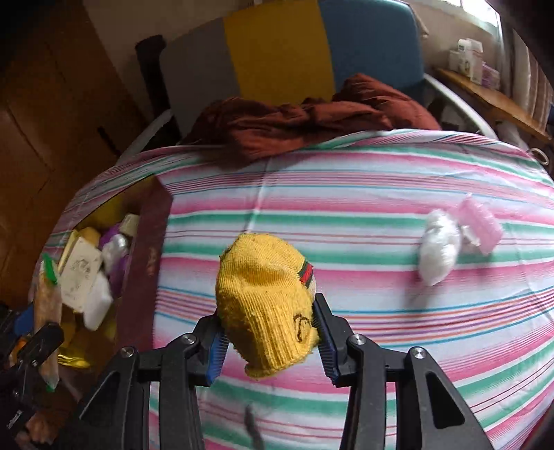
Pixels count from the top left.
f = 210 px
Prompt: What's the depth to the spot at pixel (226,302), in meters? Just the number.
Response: 0.080

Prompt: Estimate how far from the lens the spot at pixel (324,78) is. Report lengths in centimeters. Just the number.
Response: 60.4

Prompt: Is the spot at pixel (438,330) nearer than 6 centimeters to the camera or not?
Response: Nope.

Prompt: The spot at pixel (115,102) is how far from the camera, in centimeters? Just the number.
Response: 86.1

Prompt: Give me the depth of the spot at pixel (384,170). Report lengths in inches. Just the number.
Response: 9.7

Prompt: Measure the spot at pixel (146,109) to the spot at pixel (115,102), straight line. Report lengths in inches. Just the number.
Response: 10.1

